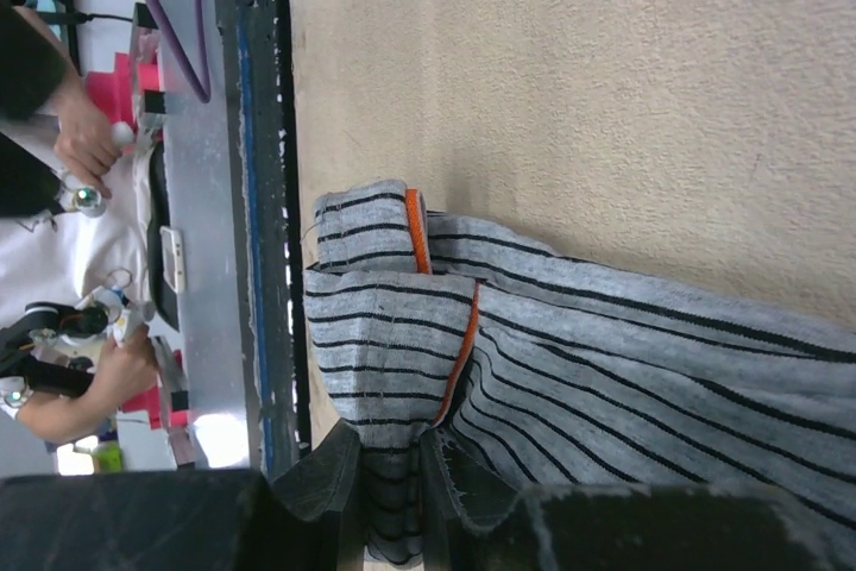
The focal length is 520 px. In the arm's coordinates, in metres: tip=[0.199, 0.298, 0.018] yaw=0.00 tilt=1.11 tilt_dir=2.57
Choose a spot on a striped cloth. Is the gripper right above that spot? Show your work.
Striped cloth: at (648, 381)
Going straight down, the gripper lands at: (443, 406)
Offset right in the picture ~ 0.068 m
Offset up in the picture ~ 0.034 m
Picture right, in the arm's axes = (cos(yaw), sin(yaw)) = (cos(0.00), sin(0.00)) = (1.000, 0.000)
Picture up, in the arm's axes = (-sin(yaw), cos(yaw)) = (0.000, 1.000)
Move = offset right * picture right + offset up * picture up = 0.068 * (1.000, 0.000) + 0.034 * (0.000, 1.000) = (0.068, 0.034) m
Target = tip + move = (0.199, 0.298) + (0.068, 0.034) = (0.267, 0.332) m
Length of the move = sqrt(0.068**2 + 0.034**2) = 0.076 m
Lined up (within 0.02 m)? 0.076 >= 0.02, so no
